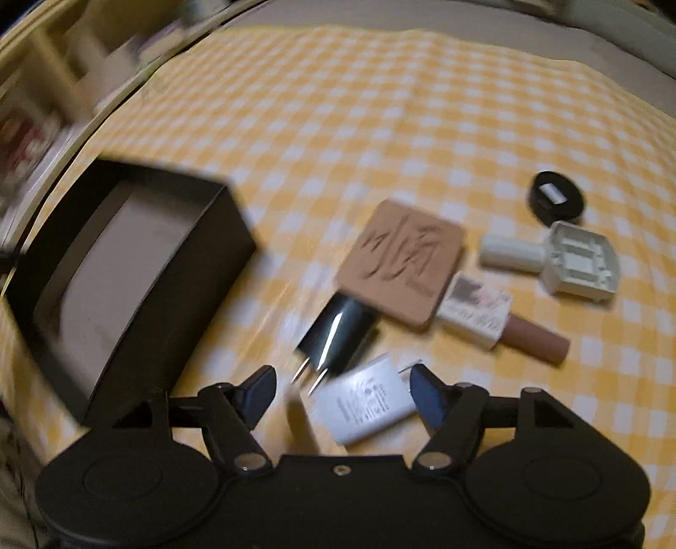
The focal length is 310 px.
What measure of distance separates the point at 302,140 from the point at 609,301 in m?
0.309

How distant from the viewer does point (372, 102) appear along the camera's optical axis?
302 millimetres

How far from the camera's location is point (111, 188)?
256 millimetres

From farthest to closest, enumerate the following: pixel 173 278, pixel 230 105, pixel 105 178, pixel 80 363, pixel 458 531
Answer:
1. pixel 230 105
2. pixel 105 178
3. pixel 80 363
4. pixel 173 278
5. pixel 458 531

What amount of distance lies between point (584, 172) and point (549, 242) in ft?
0.425

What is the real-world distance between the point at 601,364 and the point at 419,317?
13.6cm

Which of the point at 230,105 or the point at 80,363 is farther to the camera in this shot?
the point at 230,105

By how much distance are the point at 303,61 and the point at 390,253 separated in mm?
365

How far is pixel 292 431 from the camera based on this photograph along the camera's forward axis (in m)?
0.176

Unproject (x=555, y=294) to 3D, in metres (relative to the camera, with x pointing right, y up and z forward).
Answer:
(0.145, -0.001, 0.182)

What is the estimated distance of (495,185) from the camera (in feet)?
0.755

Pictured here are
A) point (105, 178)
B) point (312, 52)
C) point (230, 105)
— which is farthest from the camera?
point (312, 52)

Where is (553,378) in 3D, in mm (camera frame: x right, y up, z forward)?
(131, -53, 161)

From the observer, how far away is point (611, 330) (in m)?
0.162

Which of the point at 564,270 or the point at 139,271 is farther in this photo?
the point at 139,271

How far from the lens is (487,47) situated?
0.338 m

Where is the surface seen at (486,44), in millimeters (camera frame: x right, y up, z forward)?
(229, 401, 348)

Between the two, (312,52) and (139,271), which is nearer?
(139,271)

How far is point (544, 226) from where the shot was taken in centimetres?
20.7

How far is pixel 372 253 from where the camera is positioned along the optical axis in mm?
201

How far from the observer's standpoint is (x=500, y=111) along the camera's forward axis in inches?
10.65

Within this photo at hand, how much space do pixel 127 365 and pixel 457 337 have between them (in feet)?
0.650

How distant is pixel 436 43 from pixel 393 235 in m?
0.382
